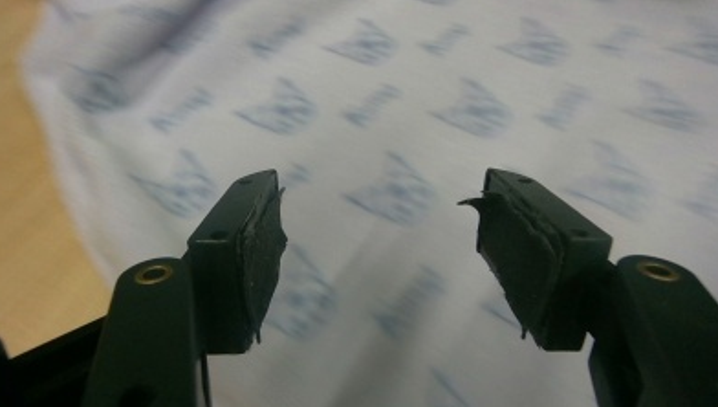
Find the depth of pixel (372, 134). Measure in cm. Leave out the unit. 17.3
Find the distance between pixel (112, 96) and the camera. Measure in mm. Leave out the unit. 172
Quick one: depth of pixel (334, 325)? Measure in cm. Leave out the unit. 12.5
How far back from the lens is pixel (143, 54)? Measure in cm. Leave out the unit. 18.4
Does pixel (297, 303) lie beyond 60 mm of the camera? yes
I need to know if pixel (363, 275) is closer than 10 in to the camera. yes
